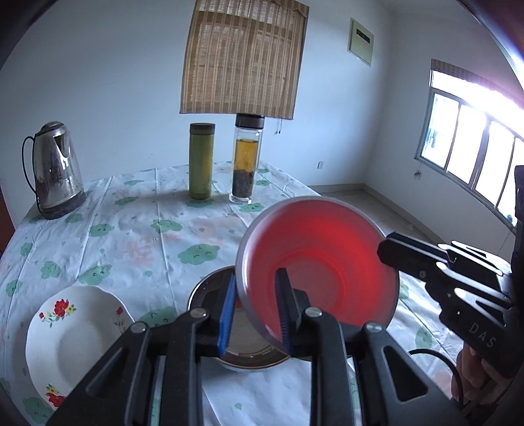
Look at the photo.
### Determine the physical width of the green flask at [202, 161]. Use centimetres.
5.9 cm or so.

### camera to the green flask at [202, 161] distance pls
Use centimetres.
It's about 44.2 cm away.

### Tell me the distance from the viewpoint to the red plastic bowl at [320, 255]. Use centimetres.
16.6 cm.

